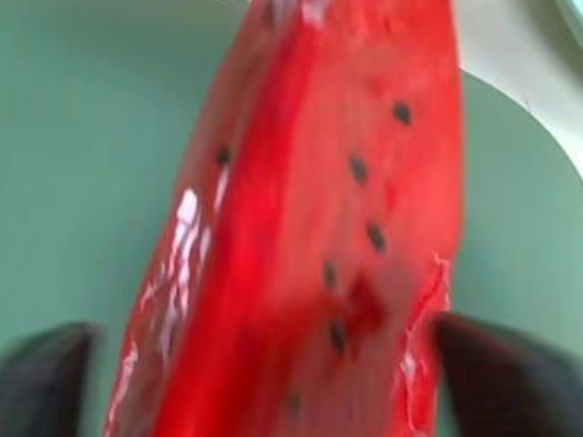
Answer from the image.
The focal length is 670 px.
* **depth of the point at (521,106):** 0.17 metres.
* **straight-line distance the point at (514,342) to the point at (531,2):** 0.12 metres.
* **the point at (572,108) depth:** 0.17 metres.
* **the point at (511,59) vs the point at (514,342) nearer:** The point at (514,342).
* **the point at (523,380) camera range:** 0.08 metres.
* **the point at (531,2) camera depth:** 0.18 metres.
